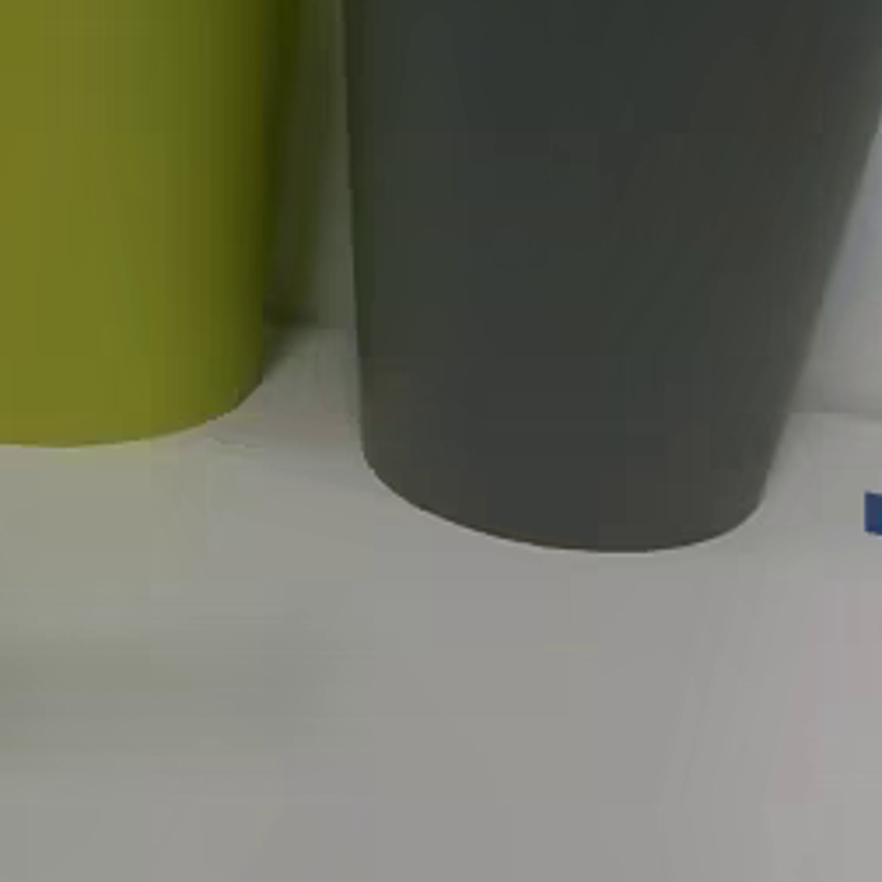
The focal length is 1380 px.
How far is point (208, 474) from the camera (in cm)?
49.3
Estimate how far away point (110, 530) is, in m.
0.45
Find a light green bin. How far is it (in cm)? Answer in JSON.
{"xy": [36, 64], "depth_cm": 42.4}
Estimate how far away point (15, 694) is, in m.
0.36
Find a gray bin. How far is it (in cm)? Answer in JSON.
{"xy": [610, 141], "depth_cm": 39.5}
